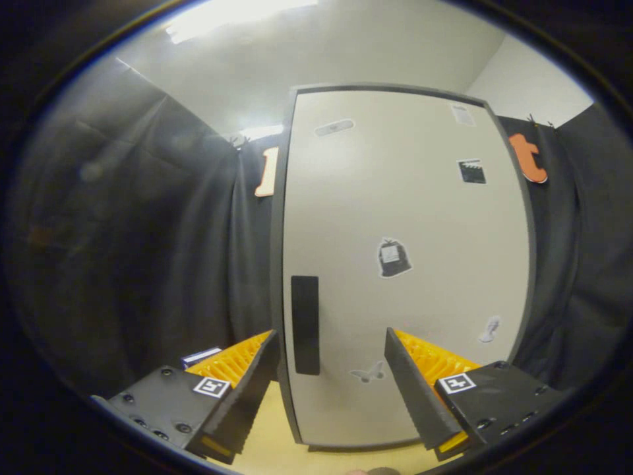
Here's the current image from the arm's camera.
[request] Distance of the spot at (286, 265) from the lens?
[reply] Approximately 10.4 inches
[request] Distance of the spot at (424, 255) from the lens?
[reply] Approximately 9.3 inches
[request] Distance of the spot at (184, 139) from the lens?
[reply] Approximately 28.4 inches
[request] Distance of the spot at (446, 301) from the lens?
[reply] Approximately 8.8 inches
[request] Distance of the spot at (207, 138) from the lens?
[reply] Approximately 33.7 inches
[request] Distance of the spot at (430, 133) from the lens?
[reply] Approximately 10.3 inches
